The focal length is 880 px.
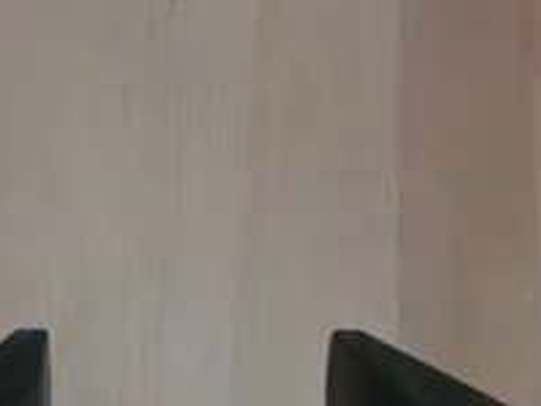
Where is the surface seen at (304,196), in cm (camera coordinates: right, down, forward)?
(0.8, -0.2, 25.5)

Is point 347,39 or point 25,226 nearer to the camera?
point 25,226

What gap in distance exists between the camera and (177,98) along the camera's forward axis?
0.817 ft

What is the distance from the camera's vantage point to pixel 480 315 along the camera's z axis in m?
0.266

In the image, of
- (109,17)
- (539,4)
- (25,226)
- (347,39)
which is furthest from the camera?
(539,4)

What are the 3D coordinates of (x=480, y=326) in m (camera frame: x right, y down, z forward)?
(0.058, 0.035, 0.264)

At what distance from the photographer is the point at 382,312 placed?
0.830 feet

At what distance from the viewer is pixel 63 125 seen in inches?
9.16

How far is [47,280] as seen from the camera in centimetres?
21.8

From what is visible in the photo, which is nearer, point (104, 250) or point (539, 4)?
point (104, 250)

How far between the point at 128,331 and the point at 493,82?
147 millimetres

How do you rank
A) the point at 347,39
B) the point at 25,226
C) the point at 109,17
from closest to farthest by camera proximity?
1. the point at 25,226
2. the point at 109,17
3. the point at 347,39

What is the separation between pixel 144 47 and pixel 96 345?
8.7 centimetres

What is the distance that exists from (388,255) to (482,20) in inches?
3.63

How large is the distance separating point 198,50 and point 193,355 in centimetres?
8.9

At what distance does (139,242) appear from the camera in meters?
0.231

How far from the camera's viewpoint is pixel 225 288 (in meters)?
0.237

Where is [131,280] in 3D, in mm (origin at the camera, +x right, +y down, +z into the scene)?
(-37, 20, 227)

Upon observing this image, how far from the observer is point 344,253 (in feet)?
0.835

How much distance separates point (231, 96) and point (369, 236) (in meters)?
0.056

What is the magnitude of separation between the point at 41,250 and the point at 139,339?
34mm

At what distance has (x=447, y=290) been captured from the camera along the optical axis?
26.4cm

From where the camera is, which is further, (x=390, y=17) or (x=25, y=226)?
(x=390, y=17)
